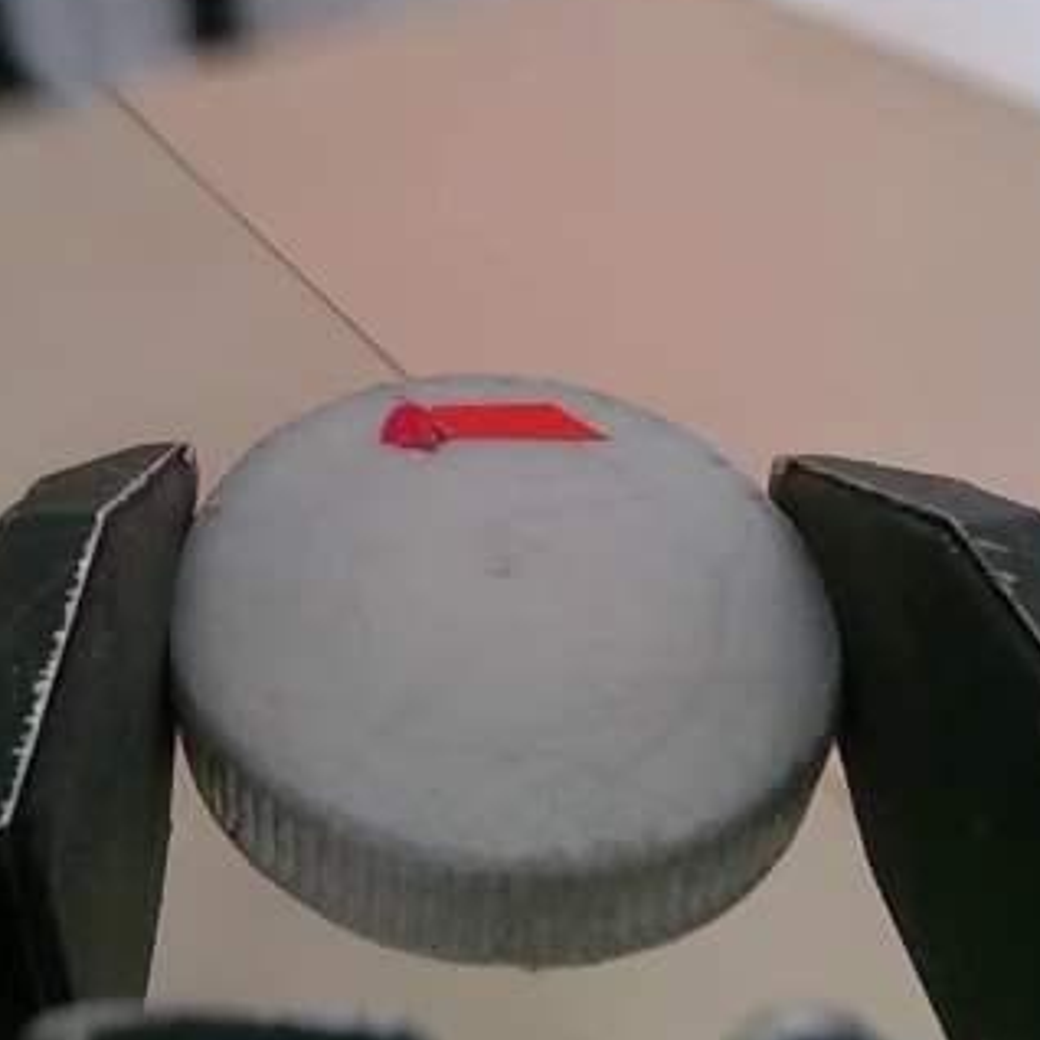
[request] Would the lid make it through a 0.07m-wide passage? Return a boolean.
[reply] True
